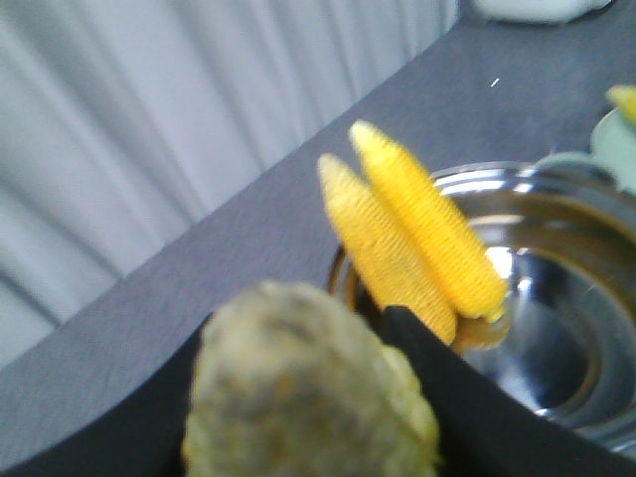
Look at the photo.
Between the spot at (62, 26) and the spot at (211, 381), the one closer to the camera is the spot at (211, 381).
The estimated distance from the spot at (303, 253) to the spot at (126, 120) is 0.255m.
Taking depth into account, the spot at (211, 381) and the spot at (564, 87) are 0.698m apart.
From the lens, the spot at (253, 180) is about 0.712m away.
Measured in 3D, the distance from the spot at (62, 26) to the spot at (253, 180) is 0.308m.
